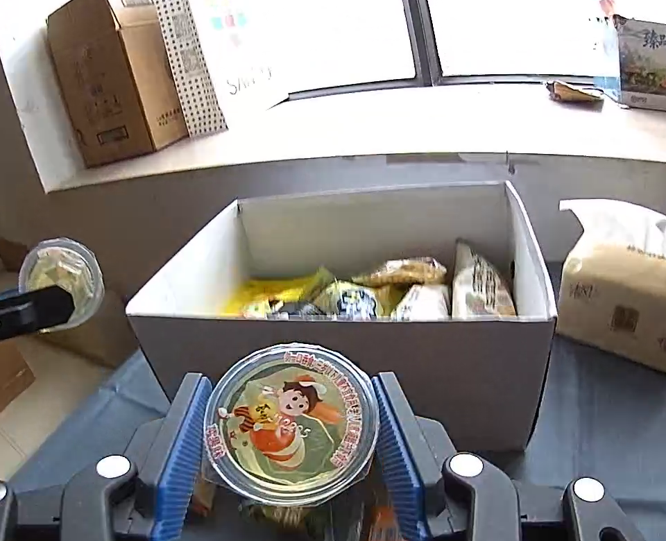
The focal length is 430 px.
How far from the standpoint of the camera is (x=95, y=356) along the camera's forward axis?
2.856 feet

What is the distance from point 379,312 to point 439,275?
0.218 feet

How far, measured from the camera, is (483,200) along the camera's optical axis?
38.7 centimetres

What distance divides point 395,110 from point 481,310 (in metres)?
0.50

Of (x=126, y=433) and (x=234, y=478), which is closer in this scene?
(x=234, y=478)

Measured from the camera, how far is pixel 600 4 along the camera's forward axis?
60.7 cm

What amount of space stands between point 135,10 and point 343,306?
0.79 m

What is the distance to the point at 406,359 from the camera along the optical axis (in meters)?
0.24

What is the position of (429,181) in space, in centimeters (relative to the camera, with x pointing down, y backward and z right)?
(-10.2, -47.9, 11.2)

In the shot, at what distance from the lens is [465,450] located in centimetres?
27.7

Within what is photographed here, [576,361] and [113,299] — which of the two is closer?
[576,361]

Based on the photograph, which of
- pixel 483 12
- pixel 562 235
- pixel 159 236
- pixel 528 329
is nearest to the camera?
pixel 528 329

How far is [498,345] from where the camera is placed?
0.22m

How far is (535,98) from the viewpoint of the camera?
671 mm

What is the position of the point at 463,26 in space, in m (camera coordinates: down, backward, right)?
(-0.563, -0.847, 0.317)

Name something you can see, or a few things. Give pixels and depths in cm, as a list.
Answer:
- tissue pack (634,294): 28.2 cm
- box (363,344): 24.5 cm

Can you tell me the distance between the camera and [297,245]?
0.46 meters

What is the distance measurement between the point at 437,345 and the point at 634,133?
462 mm
